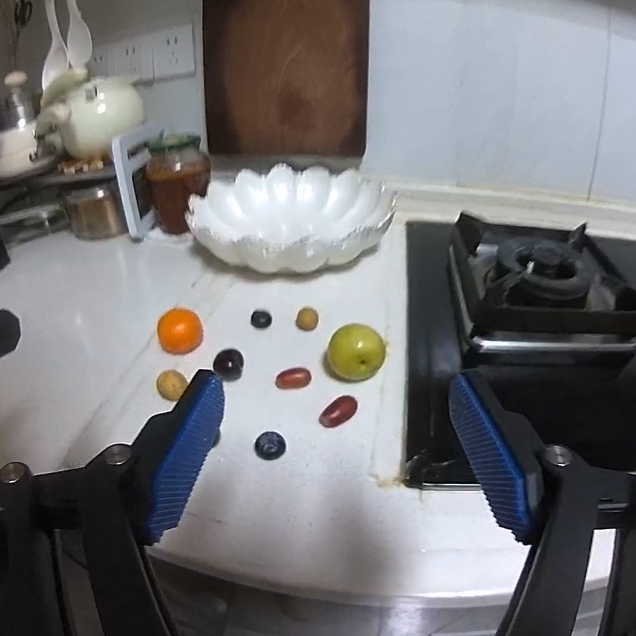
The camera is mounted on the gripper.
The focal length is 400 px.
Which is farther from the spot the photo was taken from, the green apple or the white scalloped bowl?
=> white scalloped bowl
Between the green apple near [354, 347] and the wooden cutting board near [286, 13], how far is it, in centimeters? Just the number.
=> 49.9
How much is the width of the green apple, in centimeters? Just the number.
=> 4.8
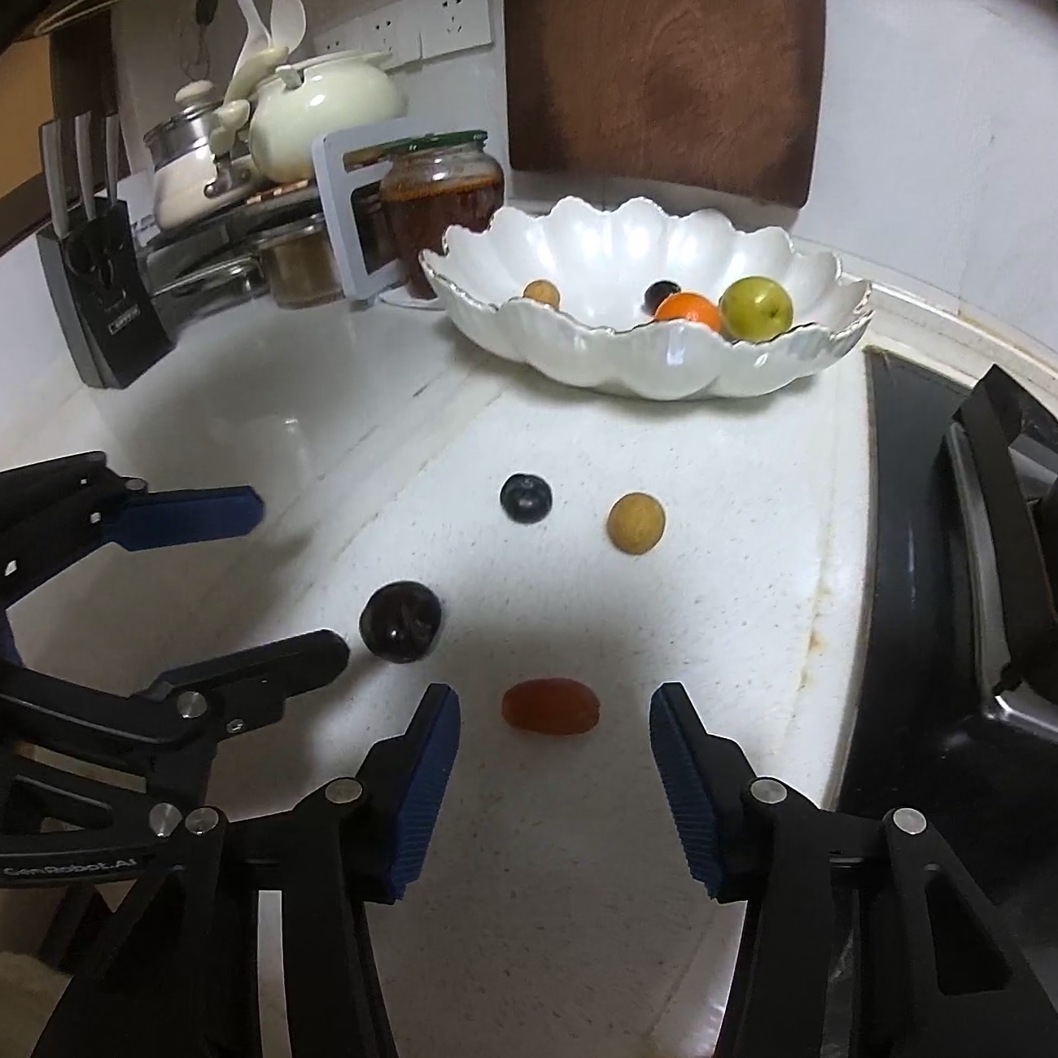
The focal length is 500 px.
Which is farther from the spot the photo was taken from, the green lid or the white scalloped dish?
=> white scalloped dish
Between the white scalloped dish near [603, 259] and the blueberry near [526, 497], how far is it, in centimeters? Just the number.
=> 27.9
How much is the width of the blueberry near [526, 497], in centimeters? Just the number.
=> 2.2
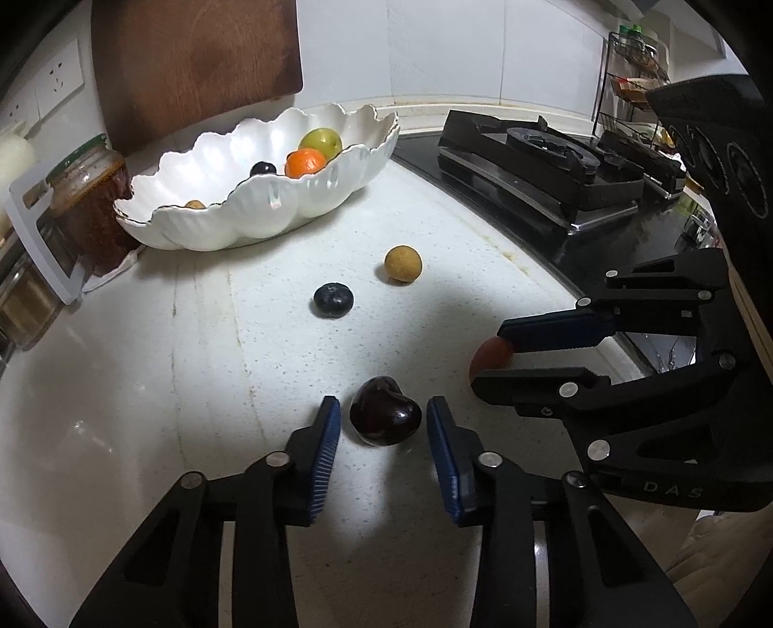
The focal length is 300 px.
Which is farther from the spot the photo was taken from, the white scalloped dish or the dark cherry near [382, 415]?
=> white scalloped dish
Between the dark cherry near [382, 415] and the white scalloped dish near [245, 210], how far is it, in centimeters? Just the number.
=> 14.1
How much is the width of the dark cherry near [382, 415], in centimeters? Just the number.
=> 2.8
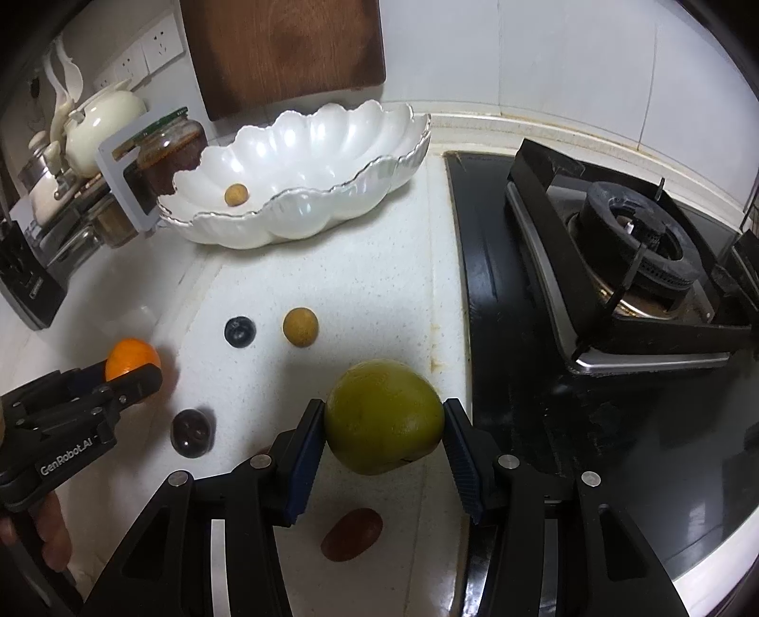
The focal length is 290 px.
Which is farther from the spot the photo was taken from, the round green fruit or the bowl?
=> bowl
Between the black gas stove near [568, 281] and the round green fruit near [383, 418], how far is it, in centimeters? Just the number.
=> 12.7
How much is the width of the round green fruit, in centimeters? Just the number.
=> 4.3
